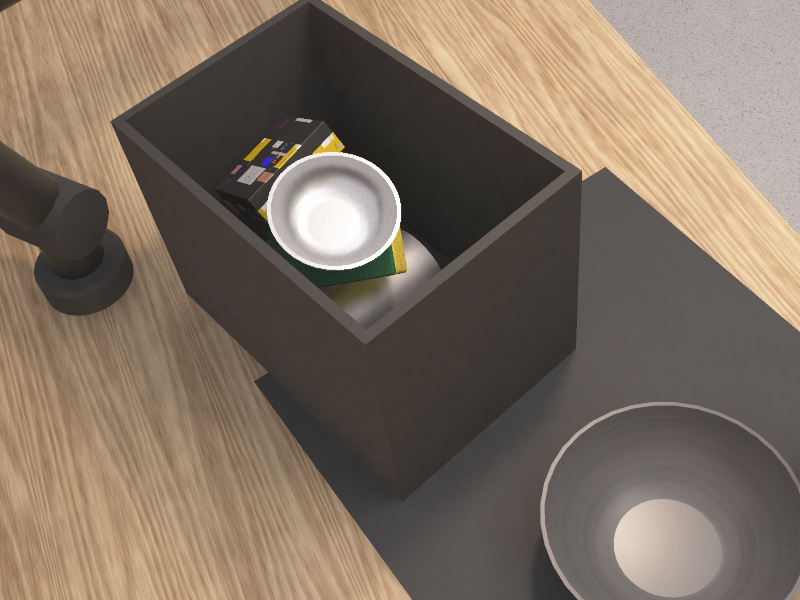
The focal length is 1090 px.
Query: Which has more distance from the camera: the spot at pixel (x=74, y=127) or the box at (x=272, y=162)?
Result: The spot at pixel (x=74, y=127)
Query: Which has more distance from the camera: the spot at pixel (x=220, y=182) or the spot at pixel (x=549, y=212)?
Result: The spot at pixel (x=220, y=182)
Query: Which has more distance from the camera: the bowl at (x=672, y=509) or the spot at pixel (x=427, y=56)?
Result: The spot at pixel (x=427, y=56)
